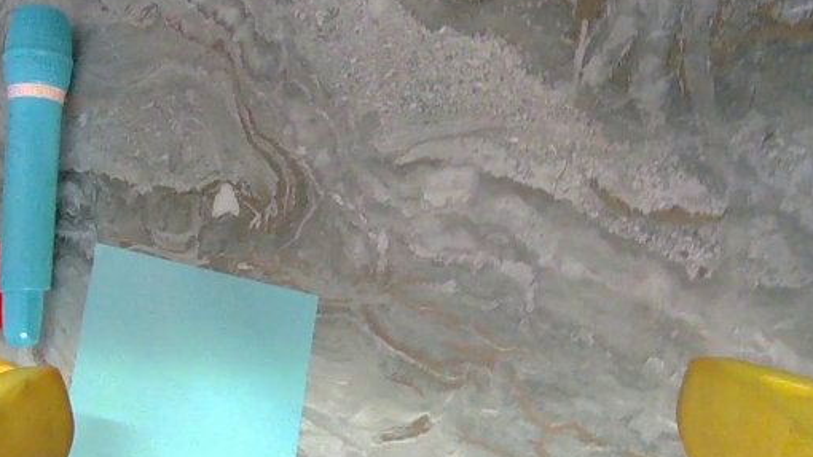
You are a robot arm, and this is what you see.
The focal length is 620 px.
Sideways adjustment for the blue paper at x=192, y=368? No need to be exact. left by 90mm
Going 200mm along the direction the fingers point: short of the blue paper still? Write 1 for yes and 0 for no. 0
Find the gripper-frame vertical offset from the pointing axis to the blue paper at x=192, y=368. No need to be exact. down by 159mm
